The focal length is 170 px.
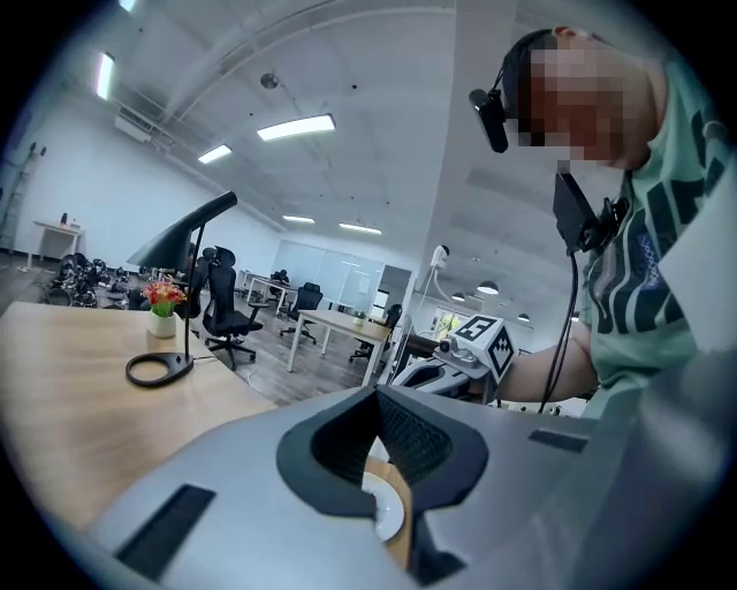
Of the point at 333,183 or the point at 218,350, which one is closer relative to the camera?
the point at 218,350

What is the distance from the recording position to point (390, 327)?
9.019 ft

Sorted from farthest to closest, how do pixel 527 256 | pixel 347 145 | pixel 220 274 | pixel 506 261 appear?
1. pixel 506 261
2. pixel 527 256
3. pixel 347 145
4. pixel 220 274

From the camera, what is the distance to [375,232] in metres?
4.442

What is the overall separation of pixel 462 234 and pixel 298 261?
211.83 inches

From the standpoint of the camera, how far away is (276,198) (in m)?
5.126

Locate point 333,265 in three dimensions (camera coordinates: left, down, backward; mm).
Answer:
(1308, -1145, -5699)

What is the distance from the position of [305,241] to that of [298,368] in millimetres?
5065

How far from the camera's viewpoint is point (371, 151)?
2.630 meters

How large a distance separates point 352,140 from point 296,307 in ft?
10.980

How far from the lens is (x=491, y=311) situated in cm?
602.3

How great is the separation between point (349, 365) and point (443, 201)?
8.489 feet

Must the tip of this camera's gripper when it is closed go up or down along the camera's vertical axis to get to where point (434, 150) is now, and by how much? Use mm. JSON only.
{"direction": "up", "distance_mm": 2471}

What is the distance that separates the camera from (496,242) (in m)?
4.024

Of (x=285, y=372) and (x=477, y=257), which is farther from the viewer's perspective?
(x=477, y=257)

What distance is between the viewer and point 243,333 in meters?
1.548

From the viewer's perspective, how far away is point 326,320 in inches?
70.94

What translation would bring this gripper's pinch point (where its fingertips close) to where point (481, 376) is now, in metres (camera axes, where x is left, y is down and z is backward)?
(-0.130, 0.043, -0.077)

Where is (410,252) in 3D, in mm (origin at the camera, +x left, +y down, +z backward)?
(-1211, -1475, -5304)

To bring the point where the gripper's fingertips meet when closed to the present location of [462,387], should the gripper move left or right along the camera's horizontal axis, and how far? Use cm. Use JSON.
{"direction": "right", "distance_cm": 10.7}

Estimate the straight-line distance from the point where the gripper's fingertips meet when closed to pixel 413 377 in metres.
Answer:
0.156

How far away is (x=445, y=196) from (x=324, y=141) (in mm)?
2878

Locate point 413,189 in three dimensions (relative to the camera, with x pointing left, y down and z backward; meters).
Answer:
(-0.924, -2.439, -3.408)

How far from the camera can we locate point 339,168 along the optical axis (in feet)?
10.946

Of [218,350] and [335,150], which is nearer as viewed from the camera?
[218,350]

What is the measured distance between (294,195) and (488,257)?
675.5cm

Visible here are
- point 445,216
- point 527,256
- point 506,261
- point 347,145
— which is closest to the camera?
point 445,216
